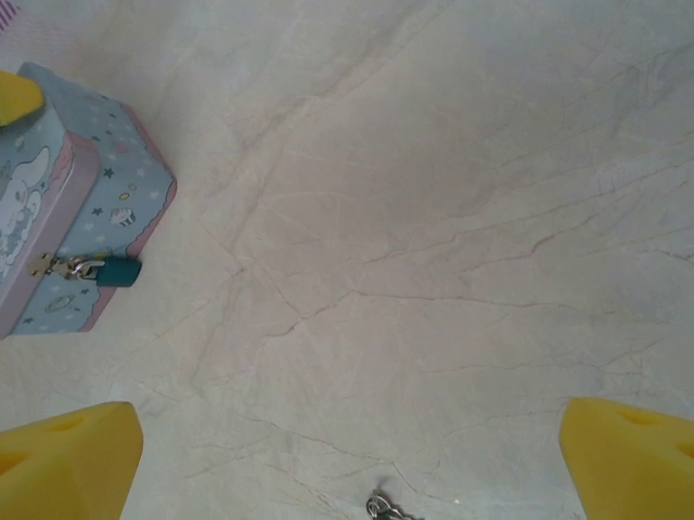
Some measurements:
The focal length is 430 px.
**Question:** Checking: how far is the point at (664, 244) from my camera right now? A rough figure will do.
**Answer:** 15 centimetres

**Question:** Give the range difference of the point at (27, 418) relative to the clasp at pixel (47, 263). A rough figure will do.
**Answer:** 13 centimetres

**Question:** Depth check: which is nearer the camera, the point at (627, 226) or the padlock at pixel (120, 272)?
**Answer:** the point at (627, 226)

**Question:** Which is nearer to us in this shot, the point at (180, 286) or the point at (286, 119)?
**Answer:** the point at (286, 119)

